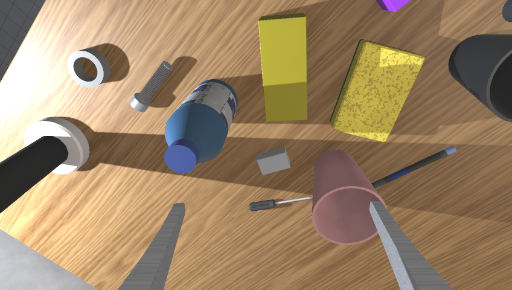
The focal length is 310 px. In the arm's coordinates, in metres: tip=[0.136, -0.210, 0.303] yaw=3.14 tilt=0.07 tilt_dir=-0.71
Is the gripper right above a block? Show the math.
Block: at (284, 66)
Spot straight below the gripper: (279, 76)
Error right in the picture ~ 0.004 m
Error up in the picture ~ 0.010 m
Picture right, in the arm's axes = (cos(yaw), sin(yaw)) = (cos(3.14), sin(3.14)) = (-1.000, 0.002)
Picture up, in the arm's axes = (-sin(yaw), cos(yaw)) = (-0.002, -1.000)
Move = error right * picture right + error up * picture up = 0.004 * (-1.000, 0.002) + 0.010 * (-0.002, -1.000) = (-0.004, -0.010) m
New position = tip + move = (0.136, -0.210) + (-0.004, -0.010) = (0.132, -0.220) m
Distance to move = sqrt((-0.004)**2 + (-0.010)**2) = 0.011 m
Lined up (within 0.02 m)? 0.011 < 0.02, so yes
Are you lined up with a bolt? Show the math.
Bolt: at (150, 87)
Spot straight below the gripper: (279, 76)
Error right in the picture ~ -0.172 m
Error up in the picture ~ -0.024 m
Picture right, in the arm's axes = (cos(yaw), sin(yaw)) = (cos(3.14), sin(3.14)) = (-1.000, 0.002)
Picture up, in the arm's axes = (-sin(yaw), cos(yaw)) = (-0.002, -1.000)
Move = error right * picture right + error up * picture up = -0.172 * (-1.000, 0.002) + (-0.024) * (-0.002, -1.000) = (0.172, 0.024) m
New position = tip + move = (0.136, -0.210) + (0.172, 0.024) = (0.308, -0.186) m
Distance to move = sqrt(0.172**2 + 0.024**2) = 0.174 m
Lined up (within 0.02 m)? 0.174 >= 0.02, so no
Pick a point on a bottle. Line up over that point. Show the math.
Bottle: at (200, 125)
Spot straight below the gripper: (279, 76)
Error right in the picture ~ -0.078 m
Error up in the picture ~ -0.031 m
Picture right, in the arm's axes = (cos(yaw), sin(yaw)) = (cos(3.14), sin(3.14)) = (-1.000, 0.002)
Picture up, in the arm's axes = (-sin(yaw), cos(yaw)) = (-0.002, -1.000)
Move = error right * picture right + error up * picture up = -0.078 * (-1.000, 0.002) + (-0.031) * (-0.002, -1.000) = (0.078, 0.031) m
New position = tip + move = (0.136, -0.210) + (0.078, 0.031) = (0.214, -0.179) m
Distance to move = sqrt(0.078**2 + 0.031**2) = 0.084 m
Lined up before the move (within 0.02 m)? 0.084 >= 0.02, so no
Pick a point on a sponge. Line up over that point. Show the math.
Sponge: at (375, 90)
Spot straight below the gripper: (279, 76)
Error right in the picture ~ 0.117 m
Error up in the picture ~ -0.027 m
Picture right, in the arm's axes = (cos(yaw), sin(yaw)) = (cos(3.14), sin(3.14)) = (-1.000, 0.002)
Picture up, in the arm's axes = (-sin(yaw), cos(yaw)) = (-0.002, -1.000)
Move = error right * picture right + error up * picture up = 0.117 * (-1.000, 0.002) + (-0.027) * (-0.002, -1.000) = (-0.117, 0.027) m
New position = tip + move = (0.136, -0.210) + (-0.117, 0.027) = (0.019, -0.183) m
Distance to move = sqrt((-0.117)**2 + 0.027**2) = 0.120 m
Lined up before the move (within 0.02 m)? 0.120 >= 0.02, so no
